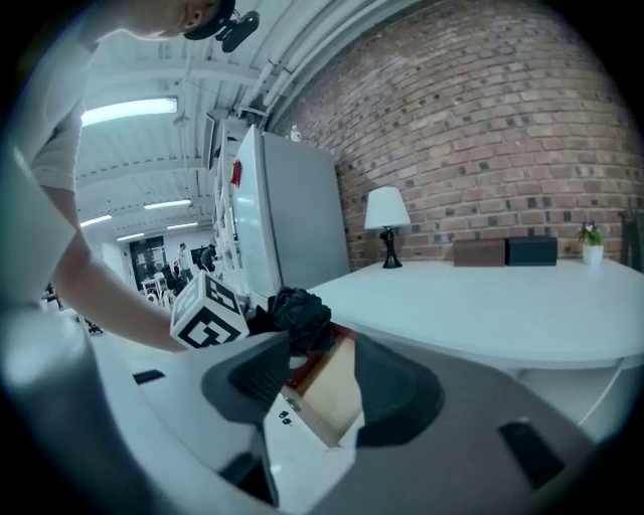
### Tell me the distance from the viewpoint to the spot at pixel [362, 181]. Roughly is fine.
894 millimetres.

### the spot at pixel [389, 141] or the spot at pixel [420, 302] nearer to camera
The spot at pixel [420, 302].

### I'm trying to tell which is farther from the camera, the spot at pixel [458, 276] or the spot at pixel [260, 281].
The spot at pixel [260, 281].

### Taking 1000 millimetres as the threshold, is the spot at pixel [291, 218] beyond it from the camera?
No.

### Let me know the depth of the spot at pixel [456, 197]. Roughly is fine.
537 millimetres.

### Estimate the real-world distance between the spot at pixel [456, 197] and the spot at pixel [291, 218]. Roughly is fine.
786 millimetres.

